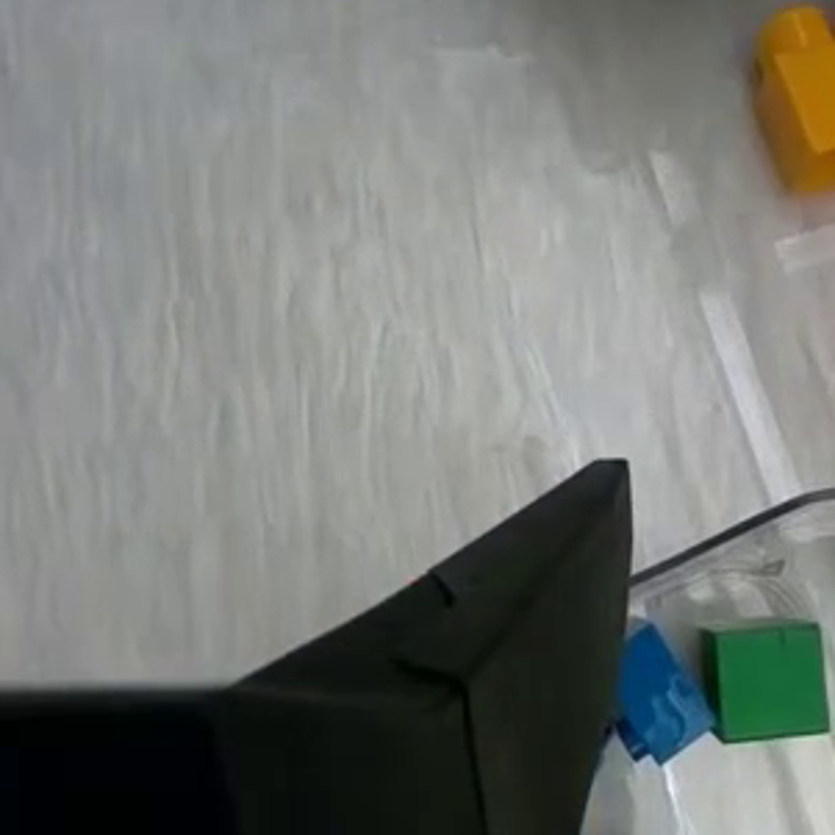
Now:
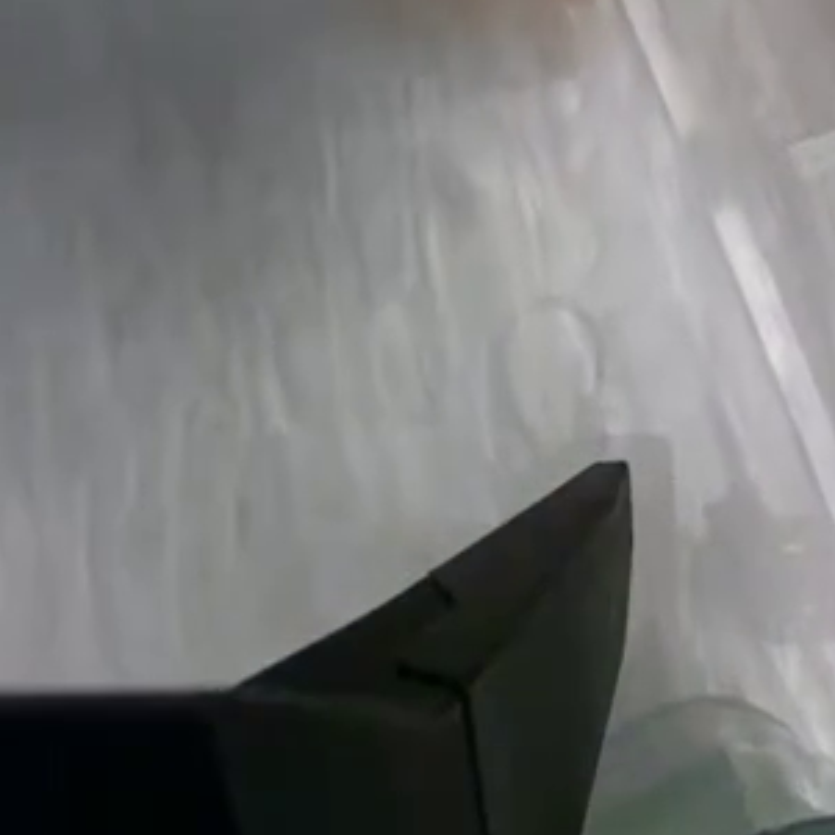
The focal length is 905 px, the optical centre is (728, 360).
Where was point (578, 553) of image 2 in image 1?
on the gripper
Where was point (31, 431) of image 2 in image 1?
[276, 335]
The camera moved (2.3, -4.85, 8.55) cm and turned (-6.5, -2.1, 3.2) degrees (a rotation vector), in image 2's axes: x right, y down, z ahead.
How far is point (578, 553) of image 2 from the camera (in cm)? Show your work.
Same point in image 1: it moves with the camera, so can't triangulate
Depth: about 8.2 cm
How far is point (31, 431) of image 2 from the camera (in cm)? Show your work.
Same point in image 1: (276, 335)
Lens distortion: too large to triangulate
Depth: about 20.0 cm
